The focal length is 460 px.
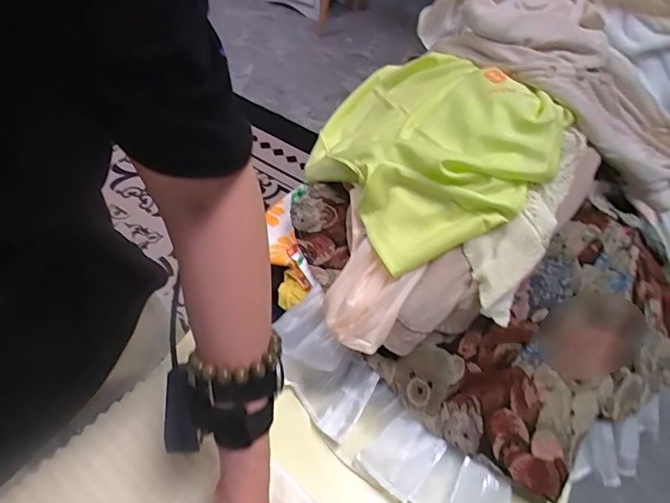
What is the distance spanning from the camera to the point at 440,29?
48.51 inches

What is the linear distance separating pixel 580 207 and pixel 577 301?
0.11 meters

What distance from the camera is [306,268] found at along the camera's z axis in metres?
0.58

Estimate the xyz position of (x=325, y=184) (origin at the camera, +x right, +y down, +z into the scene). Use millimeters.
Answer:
(-13, -89, 619)

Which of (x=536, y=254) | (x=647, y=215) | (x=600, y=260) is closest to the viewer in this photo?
(x=536, y=254)

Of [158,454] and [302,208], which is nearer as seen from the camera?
[158,454]

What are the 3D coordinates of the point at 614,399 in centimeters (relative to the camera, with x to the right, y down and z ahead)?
(31.8, 16.8, 52.6)

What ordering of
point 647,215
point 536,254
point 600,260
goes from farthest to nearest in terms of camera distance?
point 647,215, point 600,260, point 536,254

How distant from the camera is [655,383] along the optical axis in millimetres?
603

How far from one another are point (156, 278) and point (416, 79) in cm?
42.0

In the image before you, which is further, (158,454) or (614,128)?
(614,128)

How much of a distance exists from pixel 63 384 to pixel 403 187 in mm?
410

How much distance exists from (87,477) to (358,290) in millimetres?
337

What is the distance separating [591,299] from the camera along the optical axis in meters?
0.52

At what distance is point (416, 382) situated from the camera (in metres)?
0.54

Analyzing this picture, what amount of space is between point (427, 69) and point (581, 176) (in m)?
0.24

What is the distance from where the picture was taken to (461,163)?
467 mm

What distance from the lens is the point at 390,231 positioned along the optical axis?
1.642ft

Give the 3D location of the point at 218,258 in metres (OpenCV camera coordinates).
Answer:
(-0.082, 0.005, 0.324)

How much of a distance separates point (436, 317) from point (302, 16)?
7.585 ft

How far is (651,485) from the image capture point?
48.38 inches

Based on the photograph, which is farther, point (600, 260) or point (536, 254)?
point (600, 260)

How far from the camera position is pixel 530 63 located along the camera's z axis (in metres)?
0.50
